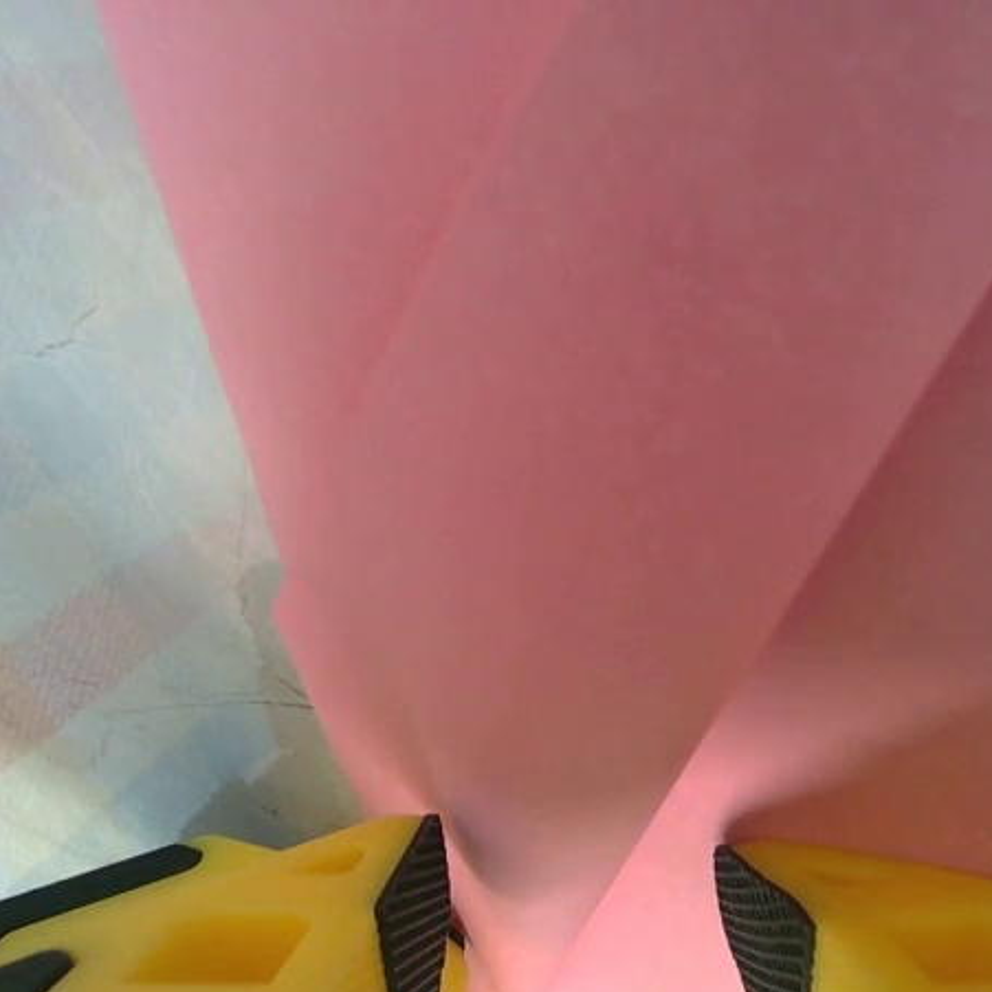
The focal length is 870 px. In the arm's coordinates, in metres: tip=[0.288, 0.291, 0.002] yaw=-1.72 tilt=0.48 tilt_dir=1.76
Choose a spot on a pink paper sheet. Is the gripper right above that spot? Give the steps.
Pink paper sheet: pixel (416, 251)
Spot straight below the gripper: (599, 857)
Error right in the image: about -0.011 m
Error up in the image: about 0.065 m
Image right, in the arm's axes = (cos(yaw), sin(yaw)) = (cos(-1.72), sin(-1.72)) = (-0.149, -0.989)
Image up, in the arm's axes = (-sin(yaw), cos(yaw)) = (0.989, -0.149)
Move = error right * image right + error up * image up = -0.011 * (-0.149, -0.989) + 0.065 * (0.989, -0.149) = (0.066, 0.001) m
Target = tip + move = (0.288, 0.291) + (0.066, 0.001) = (0.354, 0.292) m
Length of the move = sqrt(0.066^2 + 0.001^2) = 0.066 m
Lined up (within 0.02 m)? 0.066 >= 0.02, so no
